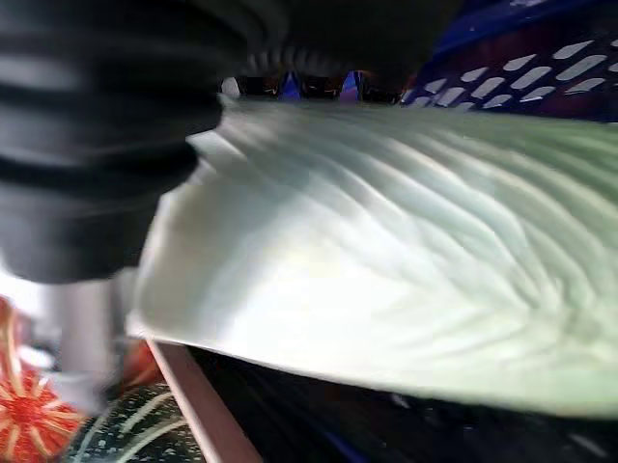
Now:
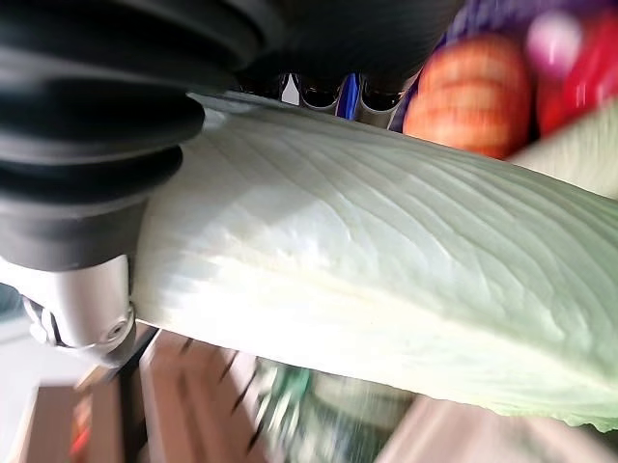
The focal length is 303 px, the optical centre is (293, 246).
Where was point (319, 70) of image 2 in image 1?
on the gripper
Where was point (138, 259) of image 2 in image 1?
moved
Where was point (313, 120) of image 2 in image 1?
moved
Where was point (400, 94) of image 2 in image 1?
on the gripper
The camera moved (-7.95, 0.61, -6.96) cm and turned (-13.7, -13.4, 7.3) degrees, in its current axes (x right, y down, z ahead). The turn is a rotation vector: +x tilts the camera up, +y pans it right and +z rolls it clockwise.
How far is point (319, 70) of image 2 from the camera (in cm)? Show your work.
Match in image 1: it moves with the camera, so can't triangulate
Depth by eye ≈ 8.2 cm
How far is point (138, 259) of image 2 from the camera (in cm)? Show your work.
Match in image 1: it moved, so can't triangulate
Depth by eye ≈ 8.0 cm
